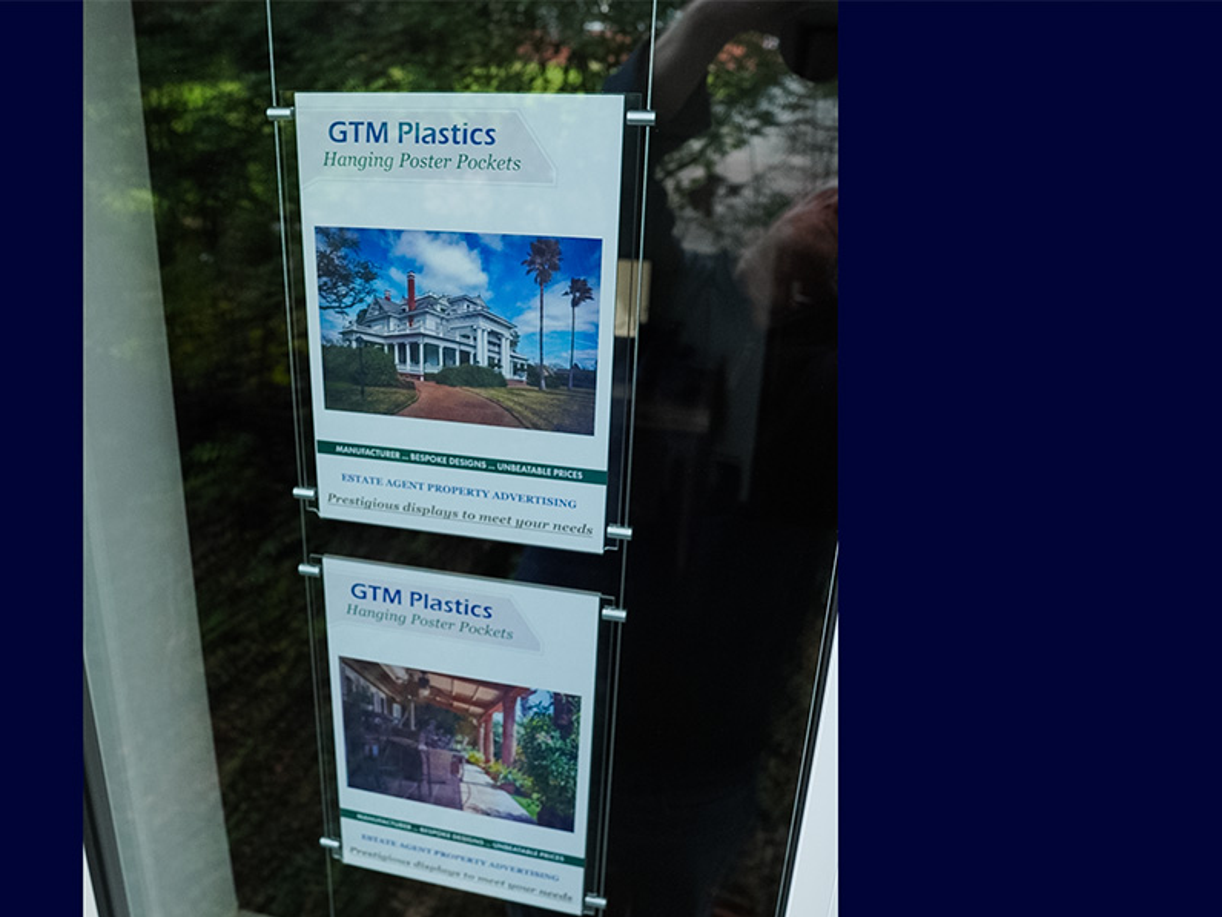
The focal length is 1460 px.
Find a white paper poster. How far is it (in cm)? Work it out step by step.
Position in the image: (461, 309)
Endpoints: (445, 97), (478, 533)
Size in the image = √((478 − 445)² + (533 − 97)²) = 437 px
Physical size ≈ 29.1 cm
Depth = focal length × physical size ÷ size in the image = 1460 × 29.1 ÷ 437 = 97.2 cm
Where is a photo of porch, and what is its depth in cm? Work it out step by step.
Position in the image: (459, 742)
Endpoints: (343, 711), (576, 774)
Size in the image = √((576 − 343)² + (774 − 711)²) = 241 px
Physical size ≈ 17.9 cm
Depth = focal length × physical size ÷ size in the image = 1460 × 17.9 ÷ 241 = 108.4 cm
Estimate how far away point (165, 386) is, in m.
1.09
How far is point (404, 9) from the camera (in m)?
0.93
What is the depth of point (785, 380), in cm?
93.9
